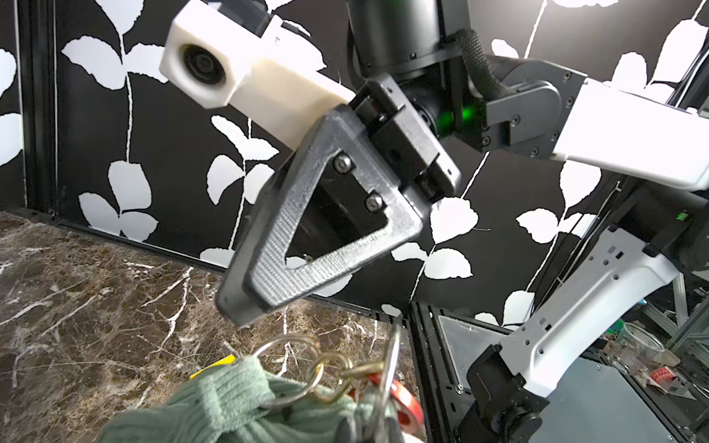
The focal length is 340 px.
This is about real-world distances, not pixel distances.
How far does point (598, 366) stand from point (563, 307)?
579 mm

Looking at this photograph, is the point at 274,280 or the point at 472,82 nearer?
the point at 274,280

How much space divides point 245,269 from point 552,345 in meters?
0.366

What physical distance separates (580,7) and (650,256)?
1.369ft

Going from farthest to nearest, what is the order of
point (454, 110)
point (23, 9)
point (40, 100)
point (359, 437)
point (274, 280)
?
point (40, 100), point (23, 9), point (454, 110), point (274, 280), point (359, 437)

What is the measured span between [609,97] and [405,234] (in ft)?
0.620

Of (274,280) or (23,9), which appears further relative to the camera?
(23,9)

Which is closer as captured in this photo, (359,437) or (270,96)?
(359,437)

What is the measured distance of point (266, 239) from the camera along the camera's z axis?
126 millimetres

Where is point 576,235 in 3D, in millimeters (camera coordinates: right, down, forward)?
(458, 28, 690)

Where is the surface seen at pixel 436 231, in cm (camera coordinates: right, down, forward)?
(16.5, 2.0, 68.9)

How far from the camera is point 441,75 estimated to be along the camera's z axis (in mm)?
224

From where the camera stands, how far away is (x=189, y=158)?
634 millimetres

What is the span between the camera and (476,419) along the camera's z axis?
0.427 metres

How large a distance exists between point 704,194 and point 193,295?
2.061 ft

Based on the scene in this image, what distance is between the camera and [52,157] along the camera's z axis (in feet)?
2.059

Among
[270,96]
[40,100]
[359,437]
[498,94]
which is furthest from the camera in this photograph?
[40,100]

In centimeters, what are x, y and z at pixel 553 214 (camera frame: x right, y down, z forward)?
(39.9, -1.2, 67.3)

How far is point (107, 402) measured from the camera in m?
0.377

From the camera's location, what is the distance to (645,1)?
0.535 metres

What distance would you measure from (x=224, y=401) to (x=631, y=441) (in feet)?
2.614

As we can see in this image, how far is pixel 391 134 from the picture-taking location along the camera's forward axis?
14.9 cm

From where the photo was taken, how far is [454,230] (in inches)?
27.05
